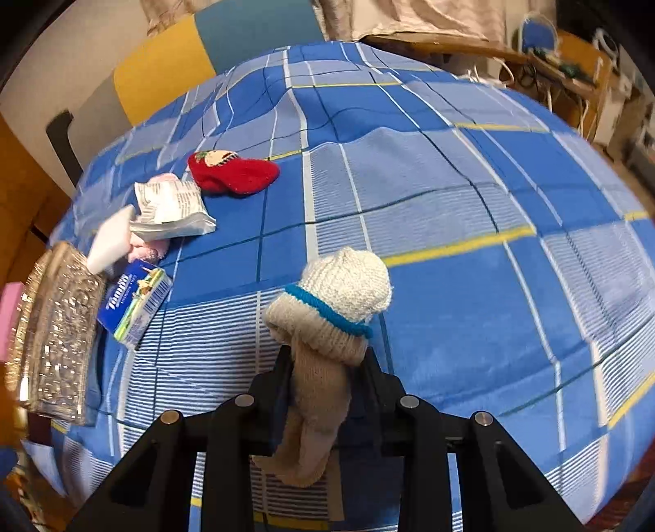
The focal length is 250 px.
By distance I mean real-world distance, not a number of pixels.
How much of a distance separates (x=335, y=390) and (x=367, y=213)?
0.130 metres

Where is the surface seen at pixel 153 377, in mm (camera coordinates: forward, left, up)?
(156, 136, -73)

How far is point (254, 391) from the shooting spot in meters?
0.082

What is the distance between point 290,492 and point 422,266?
0.510 ft

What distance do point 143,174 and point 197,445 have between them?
59.0 centimetres

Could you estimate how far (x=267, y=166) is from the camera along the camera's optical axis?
21.9cm

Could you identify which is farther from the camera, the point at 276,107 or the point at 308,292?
the point at 276,107

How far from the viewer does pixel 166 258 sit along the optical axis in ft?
0.713

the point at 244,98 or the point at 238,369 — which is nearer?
the point at 238,369

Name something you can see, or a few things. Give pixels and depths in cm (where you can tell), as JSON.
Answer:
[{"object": "blue tissue pack", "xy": [131, 303], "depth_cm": 16.4}, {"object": "shiny gold woven box", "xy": [57, 327]}]

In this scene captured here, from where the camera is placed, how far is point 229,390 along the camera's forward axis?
0.140 meters

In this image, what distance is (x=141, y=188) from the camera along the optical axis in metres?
0.195

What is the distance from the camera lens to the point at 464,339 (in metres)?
0.122

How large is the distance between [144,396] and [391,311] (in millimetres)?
198

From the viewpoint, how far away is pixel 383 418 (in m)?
0.070

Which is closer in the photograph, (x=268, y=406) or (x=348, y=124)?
(x=268, y=406)

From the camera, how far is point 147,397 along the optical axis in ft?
0.489

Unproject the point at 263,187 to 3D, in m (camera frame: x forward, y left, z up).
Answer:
(0.223, 0.059, 0.094)
